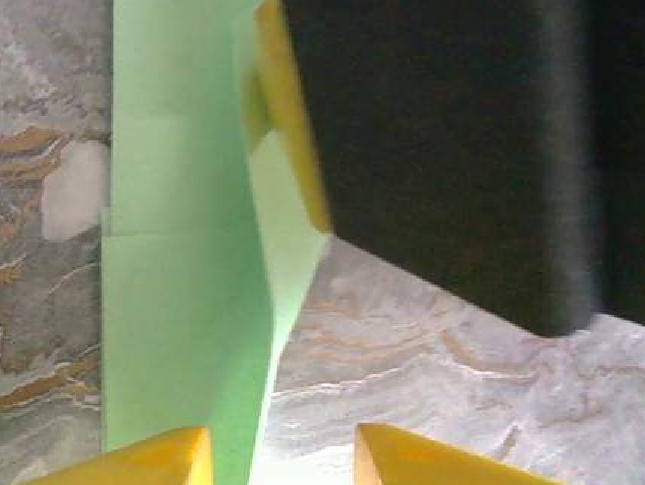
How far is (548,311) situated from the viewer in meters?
0.072

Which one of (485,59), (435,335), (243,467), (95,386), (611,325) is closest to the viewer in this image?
(485,59)

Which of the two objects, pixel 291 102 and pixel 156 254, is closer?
pixel 291 102

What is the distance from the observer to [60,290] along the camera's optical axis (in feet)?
0.335

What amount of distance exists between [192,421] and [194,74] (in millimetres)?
71

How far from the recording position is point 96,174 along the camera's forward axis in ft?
0.346

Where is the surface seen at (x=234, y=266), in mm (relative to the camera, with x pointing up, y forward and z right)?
(-5, 125, -19)

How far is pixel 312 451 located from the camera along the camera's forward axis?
14.1cm

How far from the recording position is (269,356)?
0.132m

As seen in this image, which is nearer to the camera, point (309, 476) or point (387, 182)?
point (387, 182)

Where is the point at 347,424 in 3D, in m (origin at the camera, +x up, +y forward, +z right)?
(-0.045, 0.148, 0.006)

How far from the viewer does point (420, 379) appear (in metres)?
0.165

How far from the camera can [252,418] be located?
0.130 m

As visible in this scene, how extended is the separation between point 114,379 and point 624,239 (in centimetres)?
8.8

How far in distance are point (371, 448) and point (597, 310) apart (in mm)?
34

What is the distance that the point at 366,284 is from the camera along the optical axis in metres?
0.151

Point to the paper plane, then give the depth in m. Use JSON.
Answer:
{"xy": [183, 250], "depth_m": 0.117}
